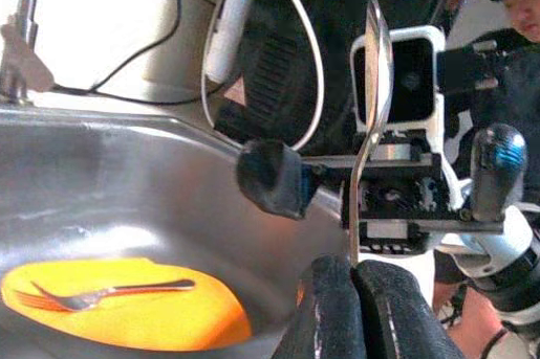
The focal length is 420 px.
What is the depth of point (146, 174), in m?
0.61
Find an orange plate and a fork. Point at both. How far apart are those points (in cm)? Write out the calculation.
Orange plate: at (133, 312), depth ~ 42.5 cm
Fork: at (101, 293), depth ~ 42.1 cm
Offset in the image plane ~ 3.7 cm
Depth offset = 42.5 - 42.1 = 0.4 cm
Distance = sqrt(offset in the image plane**2 + depth offset**2) = sqrt(3.7**2 + 0.4**2) = 3.7 cm
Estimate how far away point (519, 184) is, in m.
0.15
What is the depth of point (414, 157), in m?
0.20
